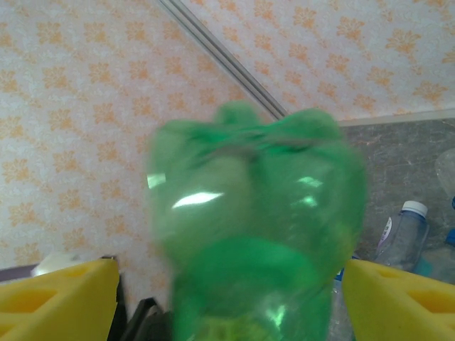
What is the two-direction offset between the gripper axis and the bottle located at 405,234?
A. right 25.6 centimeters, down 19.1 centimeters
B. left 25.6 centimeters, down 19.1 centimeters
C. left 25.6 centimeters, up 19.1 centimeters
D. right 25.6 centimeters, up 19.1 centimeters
A. right 25.6 centimeters, down 19.1 centimeters
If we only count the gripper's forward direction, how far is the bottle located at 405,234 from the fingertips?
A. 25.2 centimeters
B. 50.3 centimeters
A. 25.2 centimeters
